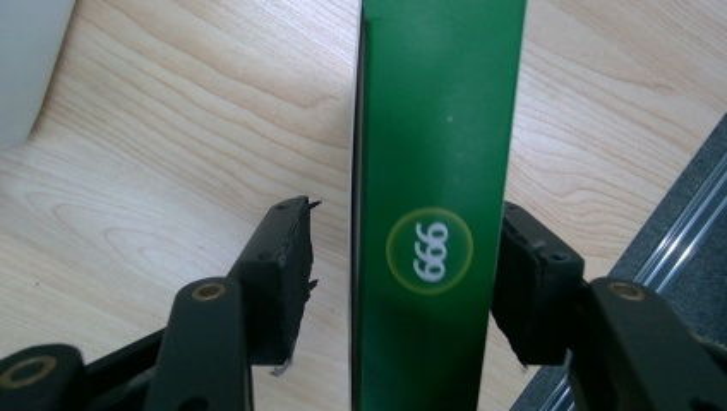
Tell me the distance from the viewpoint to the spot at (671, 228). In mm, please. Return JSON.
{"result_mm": 904}
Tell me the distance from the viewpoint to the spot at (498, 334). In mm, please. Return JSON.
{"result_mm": 235}
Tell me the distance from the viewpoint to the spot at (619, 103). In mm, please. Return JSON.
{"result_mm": 207}
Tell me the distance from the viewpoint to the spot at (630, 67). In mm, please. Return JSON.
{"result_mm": 203}
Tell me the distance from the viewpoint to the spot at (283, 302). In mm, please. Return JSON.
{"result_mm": 75}
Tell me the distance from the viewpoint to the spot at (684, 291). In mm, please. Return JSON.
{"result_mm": 945}
